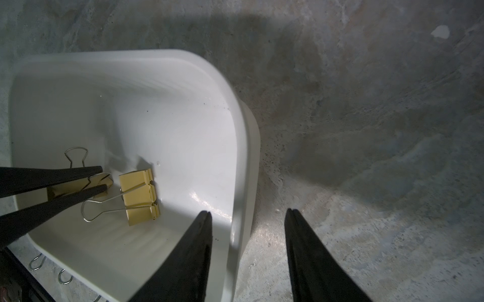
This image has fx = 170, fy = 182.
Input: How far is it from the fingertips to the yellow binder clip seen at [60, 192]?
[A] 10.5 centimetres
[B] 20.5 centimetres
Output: B
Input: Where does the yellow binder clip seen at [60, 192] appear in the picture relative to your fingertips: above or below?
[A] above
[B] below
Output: A
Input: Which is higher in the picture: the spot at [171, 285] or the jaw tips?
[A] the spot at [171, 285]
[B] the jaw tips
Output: B
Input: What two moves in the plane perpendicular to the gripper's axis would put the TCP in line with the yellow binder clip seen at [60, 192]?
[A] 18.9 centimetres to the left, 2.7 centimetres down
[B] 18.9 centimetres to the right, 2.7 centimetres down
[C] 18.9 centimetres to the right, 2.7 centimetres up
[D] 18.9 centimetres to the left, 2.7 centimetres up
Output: A
